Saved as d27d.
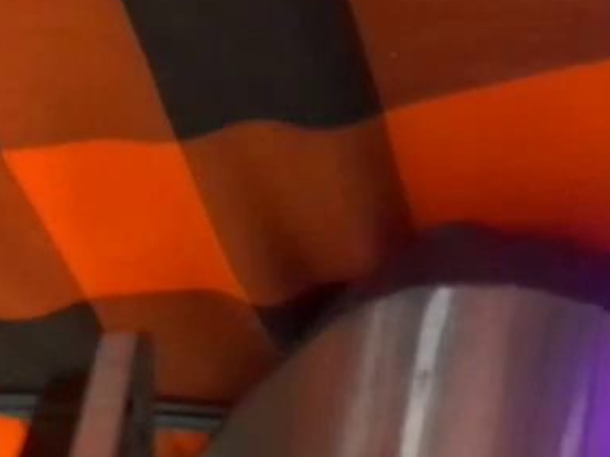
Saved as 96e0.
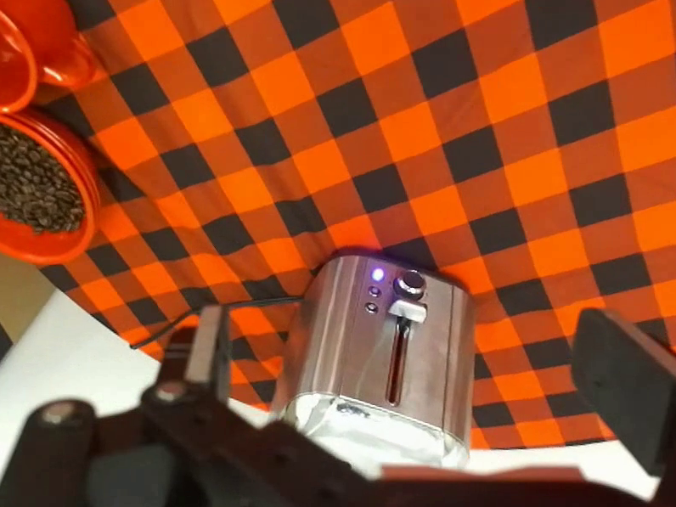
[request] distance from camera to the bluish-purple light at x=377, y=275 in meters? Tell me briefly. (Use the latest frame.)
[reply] The range from the camera to the bluish-purple light at x=377, y=275 is 0.544 meters.
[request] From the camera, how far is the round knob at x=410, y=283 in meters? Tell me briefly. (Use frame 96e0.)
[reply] The round knob at x=410, y=283 is at a depth of 0.533 meters.
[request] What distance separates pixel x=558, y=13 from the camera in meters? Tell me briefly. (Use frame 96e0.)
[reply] Looking through the camera, pixel x=558, y=13 is about 0.426 meters away.
